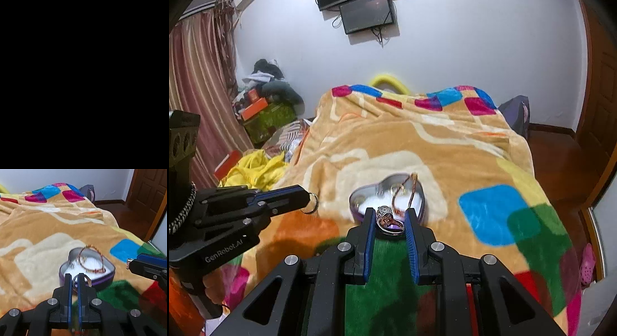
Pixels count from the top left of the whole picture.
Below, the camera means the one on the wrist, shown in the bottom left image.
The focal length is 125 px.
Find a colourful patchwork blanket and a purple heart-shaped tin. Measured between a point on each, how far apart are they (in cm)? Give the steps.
Colourful patchwork blanket: pixel (4, 247), depth ≈ 26.4 cm
Purple heart-shaped tin: pixel (107, 276), depth ≈ 20.2 cm
Difference across the image ≈ 22.9 cm
Depth difference = 26.4 - 20.2 = 6.2 cm
Total distance = √(difference across the image² + depth difference²) = √(22.9² + 6.2²) = 23.7 cm
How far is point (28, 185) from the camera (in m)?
1.19
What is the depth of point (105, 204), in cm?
195.4
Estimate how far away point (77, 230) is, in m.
0.35
